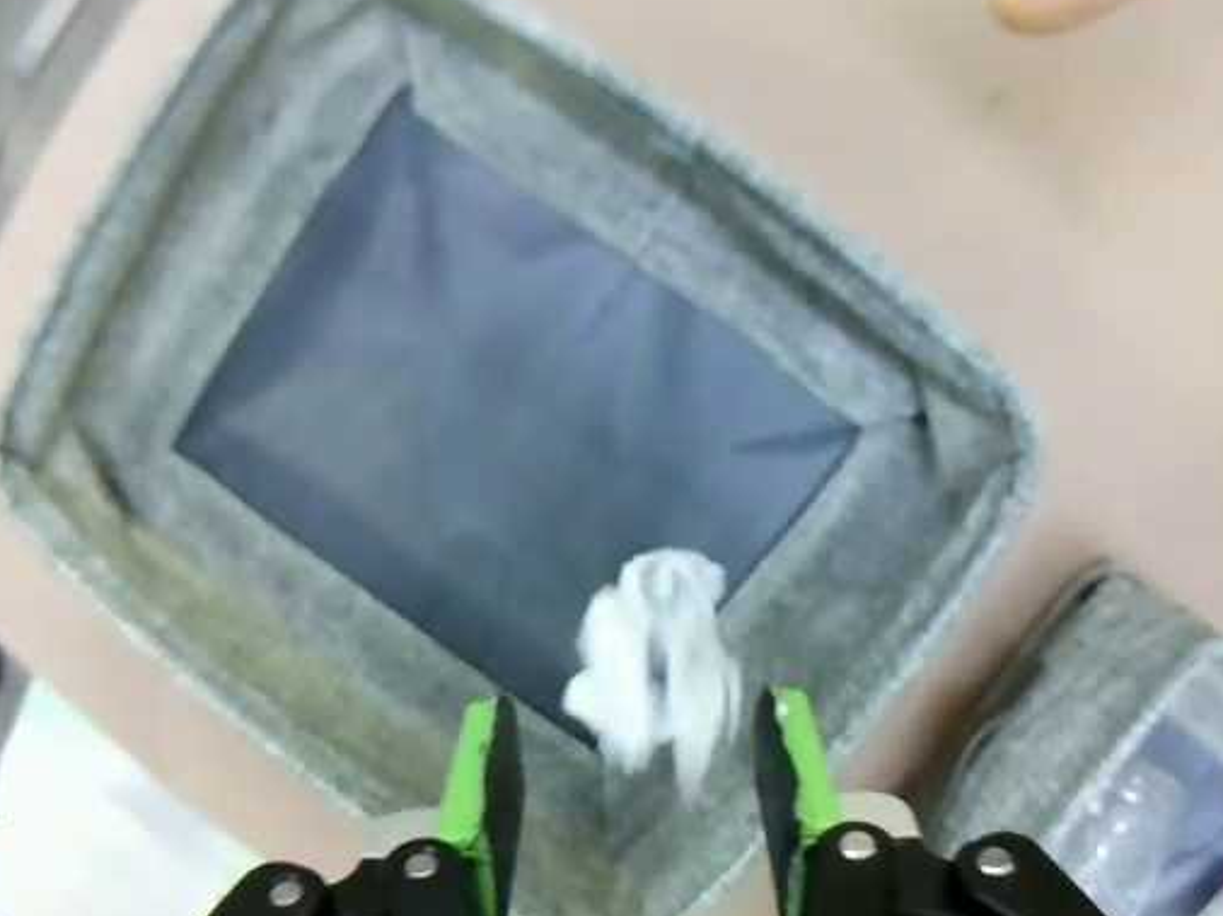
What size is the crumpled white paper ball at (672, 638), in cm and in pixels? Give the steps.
Physical span ≈ 8.4 cm
Edges: (628, 772), (700, 554)
Span in pixels = √((700 - 628)² + (772 - 554)²) = 230 px
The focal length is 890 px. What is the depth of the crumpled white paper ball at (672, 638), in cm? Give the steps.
Distance from the camera = focal length × physical span / span in pixels = 890 × 8.4 / 230 = 32.5 cm
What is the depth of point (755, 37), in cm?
29.0
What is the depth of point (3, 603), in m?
0.346
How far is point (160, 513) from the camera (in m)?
0.322
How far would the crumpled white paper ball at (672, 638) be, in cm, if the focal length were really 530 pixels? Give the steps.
Distance from the camera = focal length × physical span / span in pixels = 530 × 8.4 / 230 = 19.4 cm
